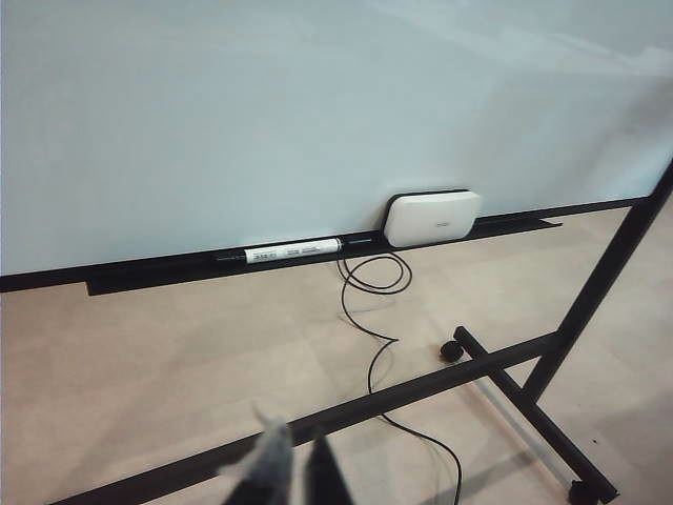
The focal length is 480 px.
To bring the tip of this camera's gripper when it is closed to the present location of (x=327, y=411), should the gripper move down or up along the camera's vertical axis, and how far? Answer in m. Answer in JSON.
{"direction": "down", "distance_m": 0.209}

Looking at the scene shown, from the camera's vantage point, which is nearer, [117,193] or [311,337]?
[117,193]

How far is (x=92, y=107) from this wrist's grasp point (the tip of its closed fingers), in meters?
0.335

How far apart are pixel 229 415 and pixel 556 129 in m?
0.882

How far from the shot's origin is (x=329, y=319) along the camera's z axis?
1.400m

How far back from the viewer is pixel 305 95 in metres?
0.417

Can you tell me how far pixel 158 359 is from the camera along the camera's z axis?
1.172 m

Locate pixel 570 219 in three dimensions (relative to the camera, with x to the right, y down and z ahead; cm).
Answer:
(107.3, -16.4, 228.8)

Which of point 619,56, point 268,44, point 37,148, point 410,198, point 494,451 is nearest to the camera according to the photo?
point 37,148

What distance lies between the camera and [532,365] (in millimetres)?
1385

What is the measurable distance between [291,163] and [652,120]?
0.571 metres

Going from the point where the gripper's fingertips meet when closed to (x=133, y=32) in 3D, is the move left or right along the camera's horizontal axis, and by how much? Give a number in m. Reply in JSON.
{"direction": "left", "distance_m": 0.136}

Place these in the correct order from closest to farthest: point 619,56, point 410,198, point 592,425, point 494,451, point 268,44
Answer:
point 268,44
point 410,198
point 619,56
point 494,451
point 592,425

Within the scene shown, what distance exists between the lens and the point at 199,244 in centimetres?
45.3

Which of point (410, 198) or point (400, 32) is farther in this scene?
point (410, 198)

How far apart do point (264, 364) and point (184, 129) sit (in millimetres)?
920

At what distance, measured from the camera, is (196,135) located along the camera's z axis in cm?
39.1

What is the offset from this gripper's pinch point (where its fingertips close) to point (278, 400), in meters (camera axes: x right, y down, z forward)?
(-0.151, 0.311, 1.043)

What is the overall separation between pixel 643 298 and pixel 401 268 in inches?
36.42

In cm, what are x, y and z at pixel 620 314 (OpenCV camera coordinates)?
(96.6, 21.2, 168.4)

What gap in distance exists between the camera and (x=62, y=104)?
1.097 ft

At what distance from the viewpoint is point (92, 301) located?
1288 mm

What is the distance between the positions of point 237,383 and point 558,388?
2.861 ft

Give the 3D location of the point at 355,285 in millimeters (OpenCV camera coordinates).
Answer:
(34, 104, 1551)

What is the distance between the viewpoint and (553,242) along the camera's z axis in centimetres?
206.9

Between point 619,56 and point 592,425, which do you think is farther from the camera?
point 592,425

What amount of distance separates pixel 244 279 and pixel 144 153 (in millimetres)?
1123
